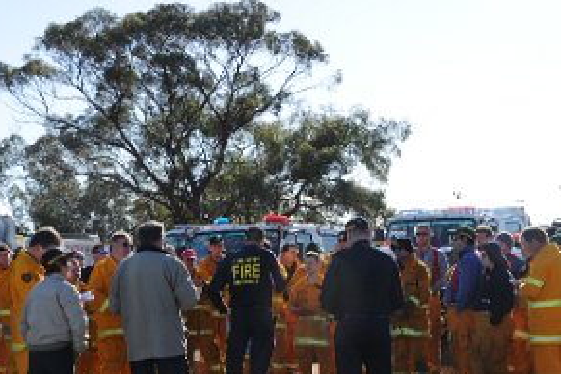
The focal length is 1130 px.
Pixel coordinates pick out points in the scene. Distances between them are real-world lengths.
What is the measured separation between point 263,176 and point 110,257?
3481cm

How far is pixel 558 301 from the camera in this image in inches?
440

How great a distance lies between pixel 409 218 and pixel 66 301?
40.9ft

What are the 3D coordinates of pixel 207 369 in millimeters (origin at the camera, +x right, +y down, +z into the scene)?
(-953, 2367, 14595)

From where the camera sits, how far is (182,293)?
9.43m

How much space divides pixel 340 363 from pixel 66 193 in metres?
44.1

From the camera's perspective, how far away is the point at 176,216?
48.3 meters

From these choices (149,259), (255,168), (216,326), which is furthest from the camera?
(255,168)

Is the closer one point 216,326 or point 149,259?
point 149,259

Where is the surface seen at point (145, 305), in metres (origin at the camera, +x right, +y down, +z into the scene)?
(-1.13, 0.99, 9.39)

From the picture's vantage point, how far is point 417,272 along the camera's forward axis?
45.0 feet

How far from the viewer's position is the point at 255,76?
160 feet

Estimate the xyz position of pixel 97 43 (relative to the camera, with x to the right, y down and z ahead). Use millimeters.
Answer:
(-7747, -6050, 48468)

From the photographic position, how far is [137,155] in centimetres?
4840

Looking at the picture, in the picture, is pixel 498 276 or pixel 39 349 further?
pixel 498 276

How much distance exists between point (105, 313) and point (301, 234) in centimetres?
968

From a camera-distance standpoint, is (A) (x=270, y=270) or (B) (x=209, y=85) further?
(B) (x=209, y=85)

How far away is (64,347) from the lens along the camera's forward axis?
9.54 metres

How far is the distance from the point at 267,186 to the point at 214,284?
1409 inches

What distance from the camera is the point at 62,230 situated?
5611 centimetres

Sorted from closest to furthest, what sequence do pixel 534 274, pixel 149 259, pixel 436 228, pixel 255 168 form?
pixel 149 259
pixel 534 274
pixel 436 228
pixel 255 168

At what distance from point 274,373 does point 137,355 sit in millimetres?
5746

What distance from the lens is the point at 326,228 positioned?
76.6ft
